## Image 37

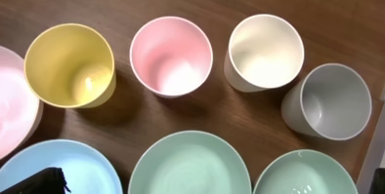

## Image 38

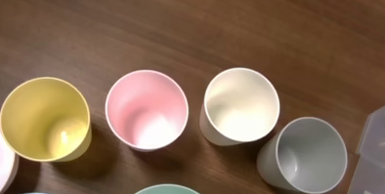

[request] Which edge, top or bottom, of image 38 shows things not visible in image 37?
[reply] top
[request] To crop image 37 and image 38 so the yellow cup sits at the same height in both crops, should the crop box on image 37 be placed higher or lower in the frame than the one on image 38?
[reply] higher
